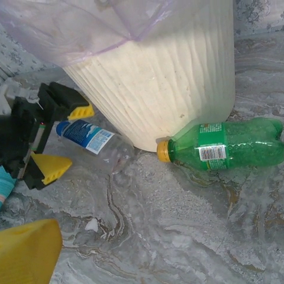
How wide is the green label near column 212, row 144, for grasping purposes? Answer: 1.4 inches
Guess how far the bin near column 160, row 77 is from the lens. Answer: 9.5 inches
I'm curious how long the green label near column 212, row 144 is. Answer: 2.3 inches
camera to the green label near column 212, row 144 distance pls Answer: 10.9 inches
